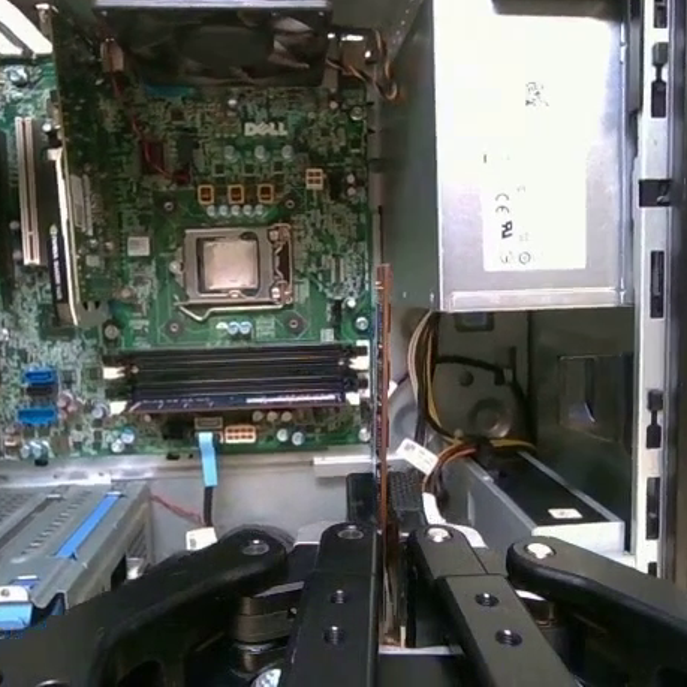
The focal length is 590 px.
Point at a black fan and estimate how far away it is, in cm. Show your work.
Location: (252, 27)
Opposite edges: (111, 26), (328, 26)
Size in pixels = 328 - 111 = 217 px
True size ~ 8.8 cm
Distance = focal length * true size / size in pixels = 590 * 8.8 / 217 = 23.9 cm
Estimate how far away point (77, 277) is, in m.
0.296
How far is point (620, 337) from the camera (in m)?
0.254
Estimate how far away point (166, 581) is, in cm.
10.0
